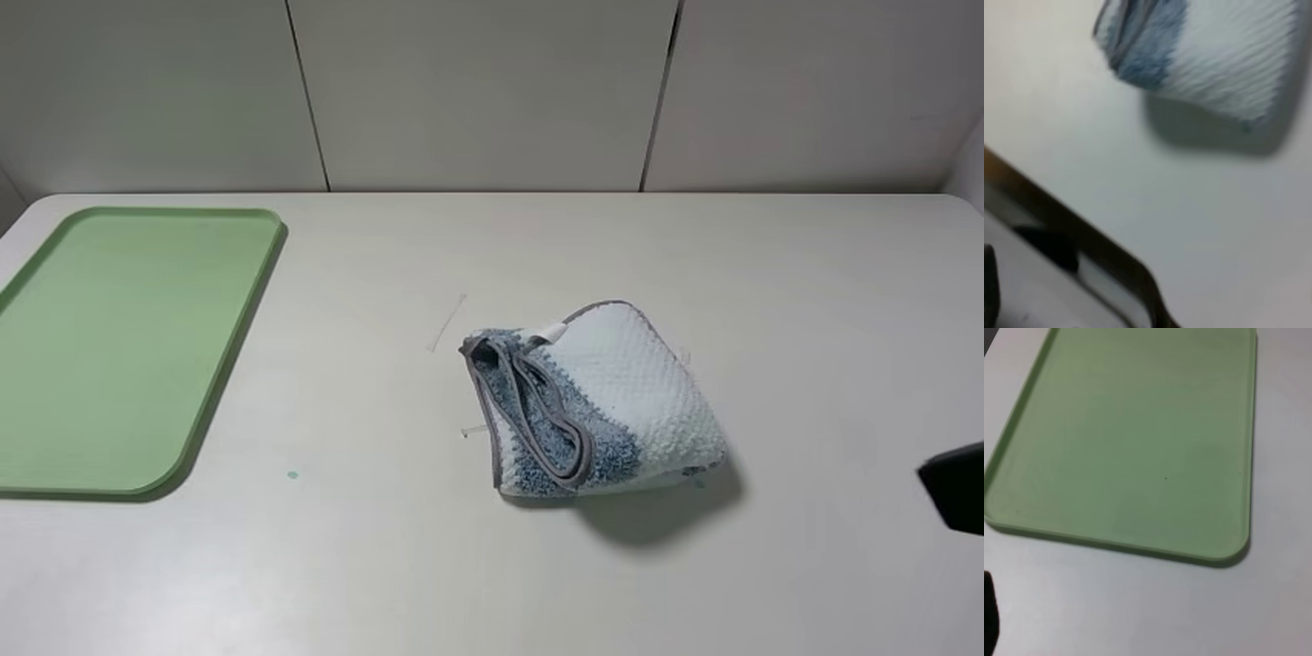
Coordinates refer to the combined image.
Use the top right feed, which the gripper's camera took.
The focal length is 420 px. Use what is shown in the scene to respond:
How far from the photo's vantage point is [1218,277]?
1.243ft

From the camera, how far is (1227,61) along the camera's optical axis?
33.0 cm

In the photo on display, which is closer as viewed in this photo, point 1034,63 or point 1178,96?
point 1178,96

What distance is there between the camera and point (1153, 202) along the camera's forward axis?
0.395 metres

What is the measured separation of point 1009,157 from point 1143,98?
0.489ft

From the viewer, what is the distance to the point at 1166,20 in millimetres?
342

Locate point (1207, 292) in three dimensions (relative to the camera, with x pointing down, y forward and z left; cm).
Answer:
(11.6, 37.9, -5.4)

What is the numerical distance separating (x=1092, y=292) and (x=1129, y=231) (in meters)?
0.244

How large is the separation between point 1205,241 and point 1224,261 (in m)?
0.024

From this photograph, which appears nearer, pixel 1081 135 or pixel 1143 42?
pixel 1143 42

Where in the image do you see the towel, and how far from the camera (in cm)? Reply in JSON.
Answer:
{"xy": [1215, 57], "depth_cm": 33.0}

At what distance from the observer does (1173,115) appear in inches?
15.99

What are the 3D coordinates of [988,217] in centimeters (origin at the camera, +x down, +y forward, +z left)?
(7.9, 61.4, 23.5)

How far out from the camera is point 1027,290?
587 millimetres

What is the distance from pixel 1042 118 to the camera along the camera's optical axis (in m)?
0.424

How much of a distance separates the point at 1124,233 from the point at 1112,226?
13mm

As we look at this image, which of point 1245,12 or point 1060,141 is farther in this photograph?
point 1060,141

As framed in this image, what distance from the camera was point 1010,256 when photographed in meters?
0.598
